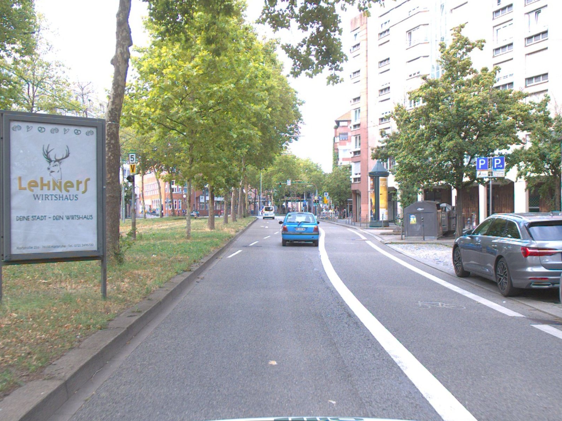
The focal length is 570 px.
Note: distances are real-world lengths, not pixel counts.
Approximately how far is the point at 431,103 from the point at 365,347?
2256 cm

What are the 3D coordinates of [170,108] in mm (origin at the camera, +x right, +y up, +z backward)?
(-4059, 3588, -20881)

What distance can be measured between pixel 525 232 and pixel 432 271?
4.54 meters

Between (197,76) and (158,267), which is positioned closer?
(158,267)

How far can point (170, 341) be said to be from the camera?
6.55 meters

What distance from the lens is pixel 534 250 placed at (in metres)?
9.21

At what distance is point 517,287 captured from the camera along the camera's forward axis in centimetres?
995

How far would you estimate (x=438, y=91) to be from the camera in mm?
25114

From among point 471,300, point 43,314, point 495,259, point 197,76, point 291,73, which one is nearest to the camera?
point 43,314

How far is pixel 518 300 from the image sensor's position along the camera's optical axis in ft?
32.3

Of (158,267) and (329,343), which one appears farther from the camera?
(158,267)

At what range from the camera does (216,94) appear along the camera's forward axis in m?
21.7

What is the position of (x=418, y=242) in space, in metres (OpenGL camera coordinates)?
(6.24, -1.40, -25.59)

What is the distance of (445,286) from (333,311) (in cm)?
382

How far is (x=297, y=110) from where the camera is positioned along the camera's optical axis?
172ft

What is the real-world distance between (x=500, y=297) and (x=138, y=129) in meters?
17.2

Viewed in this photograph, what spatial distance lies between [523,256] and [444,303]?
1.72 meters

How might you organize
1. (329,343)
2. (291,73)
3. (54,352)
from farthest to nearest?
1. (291,73)
2. (329,343)
3. (54,352)

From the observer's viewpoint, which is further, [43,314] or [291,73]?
[291,73]

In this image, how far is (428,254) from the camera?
19374 millimetres

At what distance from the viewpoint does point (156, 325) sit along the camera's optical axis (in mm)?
7500

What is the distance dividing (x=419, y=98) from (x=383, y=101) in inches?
1219

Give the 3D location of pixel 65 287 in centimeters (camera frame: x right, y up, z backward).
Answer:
(-357, -121, -946)
